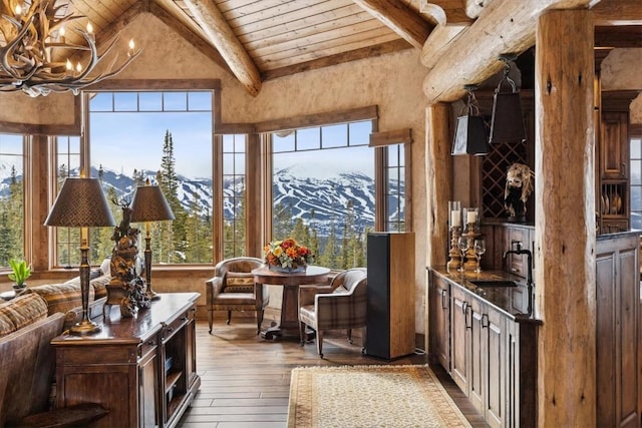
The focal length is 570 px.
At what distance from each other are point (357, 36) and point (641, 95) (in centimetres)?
320

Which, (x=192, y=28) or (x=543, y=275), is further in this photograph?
(x=192, y=28)

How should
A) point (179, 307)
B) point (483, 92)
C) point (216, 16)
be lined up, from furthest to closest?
point (216, 16) → point (483, 92) → point (179, 307)

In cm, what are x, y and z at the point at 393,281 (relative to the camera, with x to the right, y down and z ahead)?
(69, 63, 538)

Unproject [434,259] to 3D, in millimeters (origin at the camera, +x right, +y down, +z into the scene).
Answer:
(1107, 439, 5543)

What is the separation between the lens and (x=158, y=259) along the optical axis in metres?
7.71

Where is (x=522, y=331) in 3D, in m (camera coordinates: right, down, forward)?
(1.08, 0.63, 3.05)

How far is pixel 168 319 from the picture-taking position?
3574 mm

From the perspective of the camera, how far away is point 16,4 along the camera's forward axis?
12.5 feet

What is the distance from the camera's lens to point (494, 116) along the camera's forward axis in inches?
154

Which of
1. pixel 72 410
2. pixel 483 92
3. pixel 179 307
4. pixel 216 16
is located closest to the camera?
pixel 72 410

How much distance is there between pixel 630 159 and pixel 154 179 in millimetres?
5823

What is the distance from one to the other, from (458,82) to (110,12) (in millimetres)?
4921

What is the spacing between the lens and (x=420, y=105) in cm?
595

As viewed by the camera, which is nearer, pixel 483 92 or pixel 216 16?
pixel 483 92

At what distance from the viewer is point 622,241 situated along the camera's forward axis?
11.2 ft

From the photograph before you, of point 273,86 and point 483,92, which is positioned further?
point 273,86

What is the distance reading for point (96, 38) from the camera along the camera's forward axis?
7586 millimetres

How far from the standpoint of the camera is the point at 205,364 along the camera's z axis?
5367 millimetres

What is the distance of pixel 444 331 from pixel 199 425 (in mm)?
2199

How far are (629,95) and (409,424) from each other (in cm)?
387

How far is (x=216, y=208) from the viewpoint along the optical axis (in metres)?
7.70

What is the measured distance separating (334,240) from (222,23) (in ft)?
9.35
